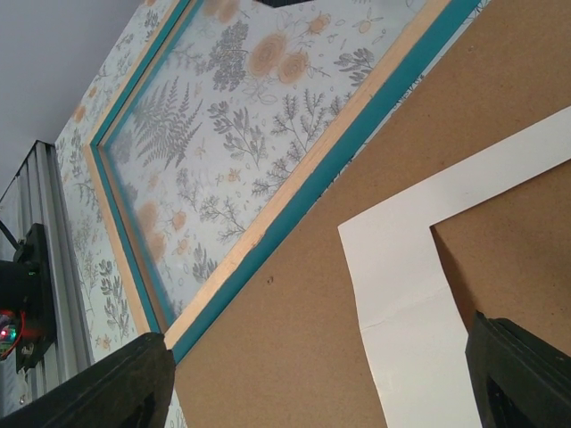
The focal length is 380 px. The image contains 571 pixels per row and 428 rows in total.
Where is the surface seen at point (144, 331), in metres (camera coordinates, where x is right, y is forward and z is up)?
(-0.109, 0.305, -0.092)

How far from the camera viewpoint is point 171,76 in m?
0.437

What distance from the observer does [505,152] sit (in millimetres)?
175

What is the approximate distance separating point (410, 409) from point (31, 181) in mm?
679

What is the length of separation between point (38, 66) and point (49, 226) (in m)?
0.270

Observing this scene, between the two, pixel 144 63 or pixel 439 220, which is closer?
pixel 439 220

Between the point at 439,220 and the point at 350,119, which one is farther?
the point at 350,119

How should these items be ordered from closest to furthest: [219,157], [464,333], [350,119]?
[464,333], [350,119], [219,157]

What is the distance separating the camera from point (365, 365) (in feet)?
0.627

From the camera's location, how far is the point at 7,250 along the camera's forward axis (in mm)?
614

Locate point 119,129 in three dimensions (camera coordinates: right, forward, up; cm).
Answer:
(-20.4, 48.6, 10.4)

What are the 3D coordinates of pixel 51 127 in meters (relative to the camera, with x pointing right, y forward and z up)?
(-0.401, 0.683, 0.149)

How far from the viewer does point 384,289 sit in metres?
0.193

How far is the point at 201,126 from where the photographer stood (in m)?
0.366

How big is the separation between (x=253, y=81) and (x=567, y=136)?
24.4 cm

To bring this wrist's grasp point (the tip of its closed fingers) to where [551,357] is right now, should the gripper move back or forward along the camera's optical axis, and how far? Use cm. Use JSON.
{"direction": "back", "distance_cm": 2.8}

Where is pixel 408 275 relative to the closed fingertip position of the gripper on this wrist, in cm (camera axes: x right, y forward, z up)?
(5.3, 9.2, 0.4)

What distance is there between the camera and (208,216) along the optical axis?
0.319 m

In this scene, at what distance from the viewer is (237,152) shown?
0.318 meters

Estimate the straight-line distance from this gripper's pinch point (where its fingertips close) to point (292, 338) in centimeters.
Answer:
13.6

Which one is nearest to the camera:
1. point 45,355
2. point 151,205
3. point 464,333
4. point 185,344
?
point 464,333

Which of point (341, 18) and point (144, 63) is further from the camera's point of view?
point (144, 63)

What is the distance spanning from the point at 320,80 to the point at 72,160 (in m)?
0.433

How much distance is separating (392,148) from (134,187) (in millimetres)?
298

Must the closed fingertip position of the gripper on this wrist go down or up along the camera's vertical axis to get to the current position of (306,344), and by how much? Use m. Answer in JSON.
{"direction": "down", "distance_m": 0.040}

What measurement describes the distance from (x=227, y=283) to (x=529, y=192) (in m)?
0.183

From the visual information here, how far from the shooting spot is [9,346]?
455 millimetres
